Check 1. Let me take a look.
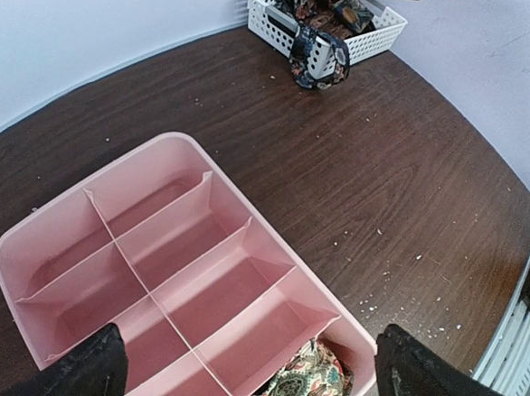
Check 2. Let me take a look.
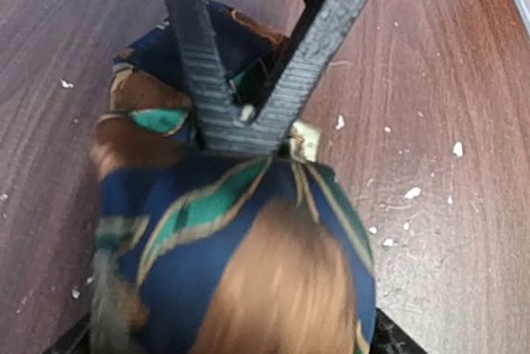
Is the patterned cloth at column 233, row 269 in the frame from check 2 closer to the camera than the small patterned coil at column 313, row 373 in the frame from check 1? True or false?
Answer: true
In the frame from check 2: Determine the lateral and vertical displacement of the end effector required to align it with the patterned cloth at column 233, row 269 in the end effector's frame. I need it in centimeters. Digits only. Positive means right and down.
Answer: 0, -4
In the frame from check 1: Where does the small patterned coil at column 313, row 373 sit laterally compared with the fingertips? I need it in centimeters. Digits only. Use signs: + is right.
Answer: 5
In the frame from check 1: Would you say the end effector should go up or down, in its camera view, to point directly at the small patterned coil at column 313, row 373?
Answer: down
